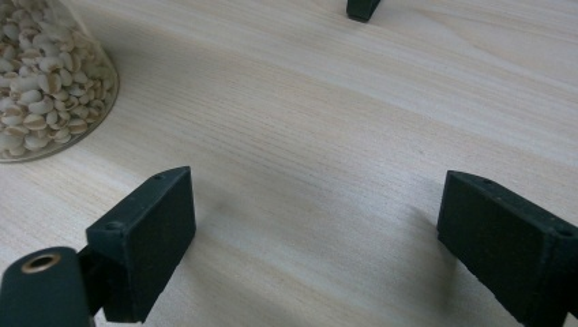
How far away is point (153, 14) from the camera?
157 millimetres

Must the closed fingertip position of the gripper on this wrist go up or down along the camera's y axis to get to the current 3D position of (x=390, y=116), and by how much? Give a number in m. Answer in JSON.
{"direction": "up", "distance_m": 0.026}

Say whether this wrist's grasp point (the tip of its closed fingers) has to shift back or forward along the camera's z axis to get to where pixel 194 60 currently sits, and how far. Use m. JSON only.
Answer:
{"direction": "forward", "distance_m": 0.027}

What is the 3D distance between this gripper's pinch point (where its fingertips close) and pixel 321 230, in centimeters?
2.1

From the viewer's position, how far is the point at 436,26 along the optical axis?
0.496 feet

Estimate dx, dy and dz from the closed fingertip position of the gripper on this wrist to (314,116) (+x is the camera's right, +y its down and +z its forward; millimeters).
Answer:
(2, -26, 11)

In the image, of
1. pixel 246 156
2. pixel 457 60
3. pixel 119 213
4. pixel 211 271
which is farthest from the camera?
pixel 457 60

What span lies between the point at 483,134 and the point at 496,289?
0.073 m

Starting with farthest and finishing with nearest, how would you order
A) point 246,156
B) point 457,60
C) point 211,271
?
point 457,60 > point 246,156 > point 211,271

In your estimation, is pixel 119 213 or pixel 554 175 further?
pixel 554 175

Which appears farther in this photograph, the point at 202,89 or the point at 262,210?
the point at 202,89

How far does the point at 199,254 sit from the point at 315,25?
4.83 inches

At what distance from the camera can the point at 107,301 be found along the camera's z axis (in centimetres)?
5.8

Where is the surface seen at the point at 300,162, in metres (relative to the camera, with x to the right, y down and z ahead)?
(0.005, 0.000, 0.113)

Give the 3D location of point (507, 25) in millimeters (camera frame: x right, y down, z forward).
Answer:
(113, -71, 152)

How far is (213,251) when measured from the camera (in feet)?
0.318

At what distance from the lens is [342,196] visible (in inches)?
4.18

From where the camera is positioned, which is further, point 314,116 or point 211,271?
point 314,116

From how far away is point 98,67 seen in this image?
0.385 ft

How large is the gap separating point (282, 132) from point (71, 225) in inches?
3.23

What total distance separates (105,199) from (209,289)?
51 millimetres

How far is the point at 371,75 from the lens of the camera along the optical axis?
0.135 m

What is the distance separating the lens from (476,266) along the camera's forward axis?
73mm

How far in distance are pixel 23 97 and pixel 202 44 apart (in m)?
0.075

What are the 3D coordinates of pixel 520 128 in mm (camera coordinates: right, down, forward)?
(95, -14, 120)

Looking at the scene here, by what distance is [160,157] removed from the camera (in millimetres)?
114

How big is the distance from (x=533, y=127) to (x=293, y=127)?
0.323 ft
